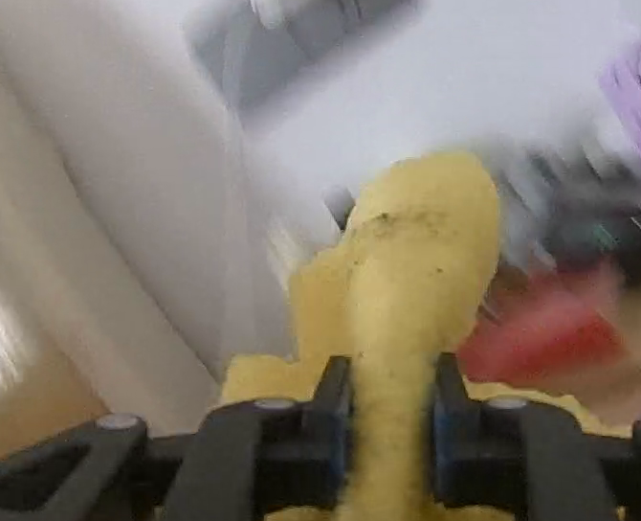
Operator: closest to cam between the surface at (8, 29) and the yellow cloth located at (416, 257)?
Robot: the yellow cloth located at (416, 257)
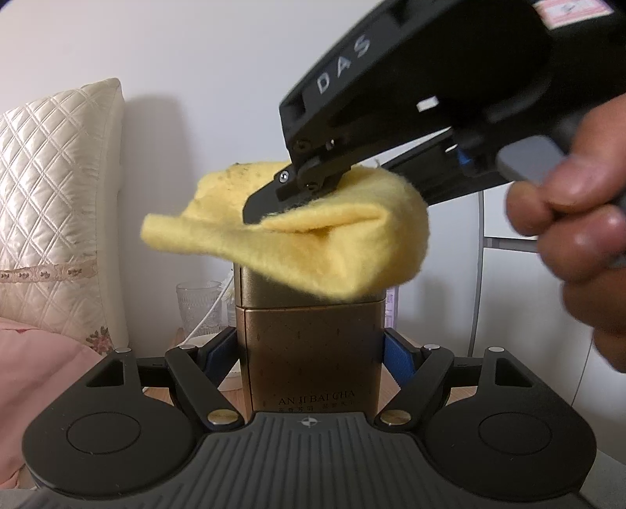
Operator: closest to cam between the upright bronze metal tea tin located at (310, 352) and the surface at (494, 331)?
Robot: the upright bronze metal tea tin located at (310, 352)
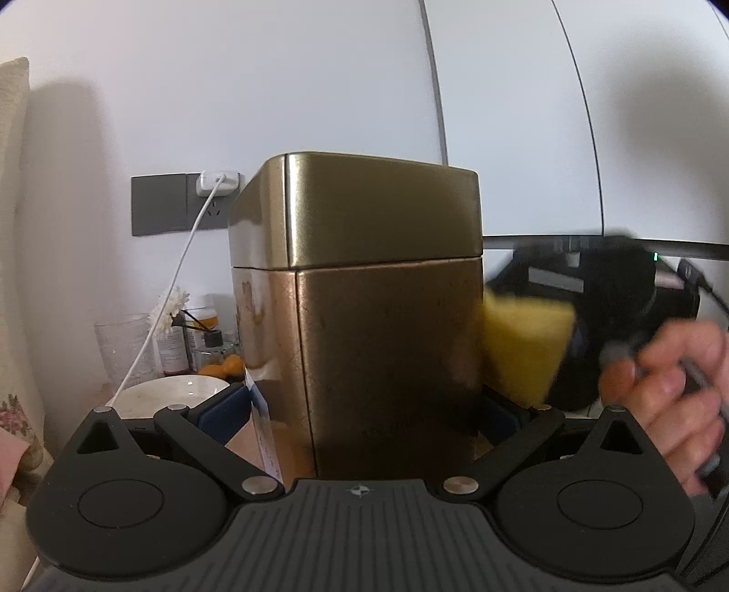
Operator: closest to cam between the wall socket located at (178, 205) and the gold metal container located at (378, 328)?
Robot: the gold metal container
